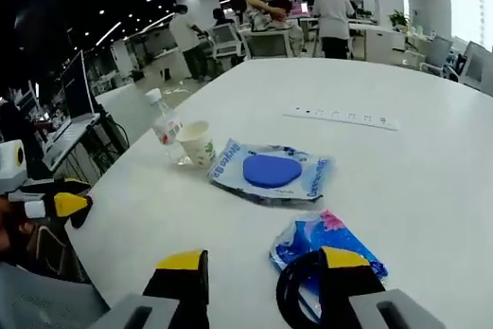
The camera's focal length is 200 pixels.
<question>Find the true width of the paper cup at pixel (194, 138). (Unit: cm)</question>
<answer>5.6 centimetres.</answer>
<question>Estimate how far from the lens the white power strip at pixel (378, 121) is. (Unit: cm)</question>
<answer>41.7 centimetres.</answer>
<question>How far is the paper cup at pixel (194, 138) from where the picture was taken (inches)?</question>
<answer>13.9 inches.</answer>
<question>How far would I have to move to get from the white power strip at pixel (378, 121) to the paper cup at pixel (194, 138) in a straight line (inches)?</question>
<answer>16.4 inches.</answer>
